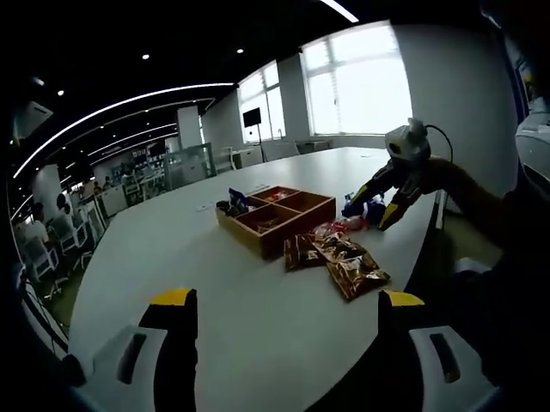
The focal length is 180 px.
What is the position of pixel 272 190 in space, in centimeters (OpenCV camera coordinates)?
(-3.5, -5.4, 51.9)

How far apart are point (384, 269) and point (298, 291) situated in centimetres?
13.1

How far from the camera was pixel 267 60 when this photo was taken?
2.785 meters

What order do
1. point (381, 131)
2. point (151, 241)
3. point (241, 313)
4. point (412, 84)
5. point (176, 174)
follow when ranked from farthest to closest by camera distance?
point (381, 131)
point (412, 84)
point (176, 174)
point (151, 241)
point (241, 313)

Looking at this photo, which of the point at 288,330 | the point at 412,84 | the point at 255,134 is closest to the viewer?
the point at 288,330

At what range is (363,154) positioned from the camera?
1361 millimetres

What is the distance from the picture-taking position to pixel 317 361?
12.6 centimetres

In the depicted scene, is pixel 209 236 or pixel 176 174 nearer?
pixel 209 236

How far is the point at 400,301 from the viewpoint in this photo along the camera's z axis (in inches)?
3.03

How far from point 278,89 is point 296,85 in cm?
56.9

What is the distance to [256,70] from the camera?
3.154 m

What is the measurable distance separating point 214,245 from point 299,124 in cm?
311.3

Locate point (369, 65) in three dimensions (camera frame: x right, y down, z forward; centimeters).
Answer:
(115.3, -196.6, 167.9)

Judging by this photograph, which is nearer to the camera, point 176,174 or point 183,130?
point 176,174

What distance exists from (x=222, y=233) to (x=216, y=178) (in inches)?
30.49

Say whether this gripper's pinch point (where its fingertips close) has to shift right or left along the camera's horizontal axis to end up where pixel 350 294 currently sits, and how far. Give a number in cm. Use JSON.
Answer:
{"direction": "right", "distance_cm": 8.3}

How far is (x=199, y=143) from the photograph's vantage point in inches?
195.43

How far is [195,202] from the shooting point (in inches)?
25.88

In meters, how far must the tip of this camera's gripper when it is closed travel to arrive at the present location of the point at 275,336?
0.097

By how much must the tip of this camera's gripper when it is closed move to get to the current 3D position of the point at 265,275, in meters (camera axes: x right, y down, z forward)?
(-0.027, 0.051, 0.133)

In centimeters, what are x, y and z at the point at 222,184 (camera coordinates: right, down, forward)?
(-31.6, -12.0, 86.2)

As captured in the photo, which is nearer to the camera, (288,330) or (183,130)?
(288,330)

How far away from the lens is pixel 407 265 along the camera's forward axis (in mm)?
221

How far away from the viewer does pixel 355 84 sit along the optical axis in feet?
6.503

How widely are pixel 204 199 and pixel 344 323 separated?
0.653 metres

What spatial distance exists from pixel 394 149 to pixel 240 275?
1.095ft

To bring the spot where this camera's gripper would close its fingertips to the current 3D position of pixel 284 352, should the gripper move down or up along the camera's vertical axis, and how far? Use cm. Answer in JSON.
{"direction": "down", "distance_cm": 9.6}
